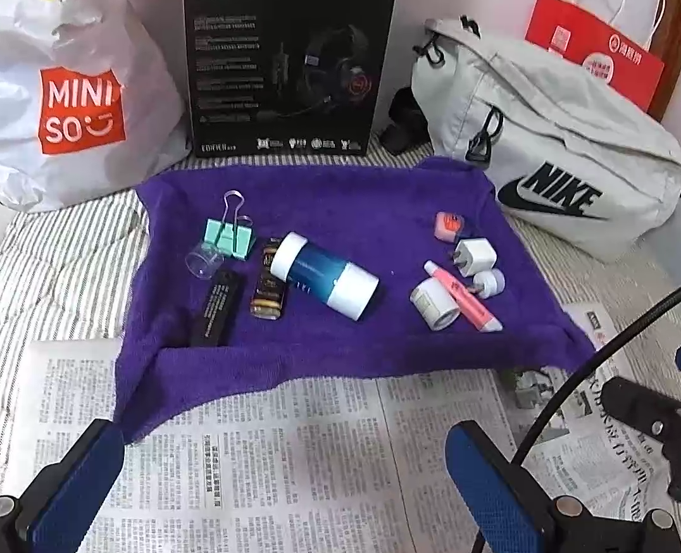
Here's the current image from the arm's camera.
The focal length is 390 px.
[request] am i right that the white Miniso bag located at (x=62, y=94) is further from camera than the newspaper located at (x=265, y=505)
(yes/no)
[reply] yes
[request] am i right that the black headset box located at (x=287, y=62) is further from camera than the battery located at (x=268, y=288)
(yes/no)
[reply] yes
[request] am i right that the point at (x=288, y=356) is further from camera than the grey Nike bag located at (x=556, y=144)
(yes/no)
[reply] no
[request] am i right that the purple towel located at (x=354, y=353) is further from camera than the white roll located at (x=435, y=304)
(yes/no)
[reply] no
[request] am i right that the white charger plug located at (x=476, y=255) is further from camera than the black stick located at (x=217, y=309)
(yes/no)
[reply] yes
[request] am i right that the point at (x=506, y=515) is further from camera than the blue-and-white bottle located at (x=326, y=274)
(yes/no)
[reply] no
